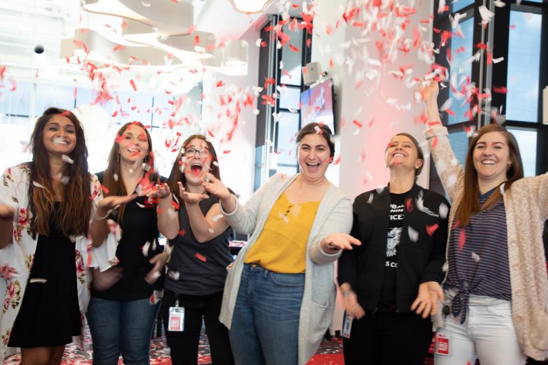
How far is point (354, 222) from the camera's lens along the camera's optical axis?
257cm

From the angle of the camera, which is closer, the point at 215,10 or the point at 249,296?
the point at 249,296

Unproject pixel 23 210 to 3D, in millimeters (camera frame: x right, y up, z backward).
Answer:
(-1099, -123, -2443)

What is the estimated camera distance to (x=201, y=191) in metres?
2.90

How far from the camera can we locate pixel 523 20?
5.88 m

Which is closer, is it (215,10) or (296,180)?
(296,180)

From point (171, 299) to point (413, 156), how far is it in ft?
4.35

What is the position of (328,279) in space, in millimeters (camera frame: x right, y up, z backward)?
(235, -422, -2416)

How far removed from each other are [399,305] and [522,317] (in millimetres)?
475

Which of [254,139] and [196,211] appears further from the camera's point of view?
[254,139]

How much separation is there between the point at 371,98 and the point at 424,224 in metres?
4.03

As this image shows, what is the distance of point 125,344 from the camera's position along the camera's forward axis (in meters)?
2.67

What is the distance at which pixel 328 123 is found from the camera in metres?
6.44

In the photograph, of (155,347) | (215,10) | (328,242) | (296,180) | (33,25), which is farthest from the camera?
(33,25)

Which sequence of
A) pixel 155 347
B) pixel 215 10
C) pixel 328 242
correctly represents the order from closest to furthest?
pixel 328 242
pixel 155 347
pixel 215 10

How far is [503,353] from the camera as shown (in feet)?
7.25

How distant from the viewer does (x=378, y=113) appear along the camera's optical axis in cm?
626

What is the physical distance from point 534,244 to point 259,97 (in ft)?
35.5

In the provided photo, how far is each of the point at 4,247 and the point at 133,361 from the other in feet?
2.64

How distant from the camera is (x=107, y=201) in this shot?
8.31ft

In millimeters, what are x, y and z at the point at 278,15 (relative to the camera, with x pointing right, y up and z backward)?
(96, 3389, -11310)

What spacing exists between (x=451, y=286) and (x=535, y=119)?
4.24 meters

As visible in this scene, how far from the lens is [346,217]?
249 centimetres
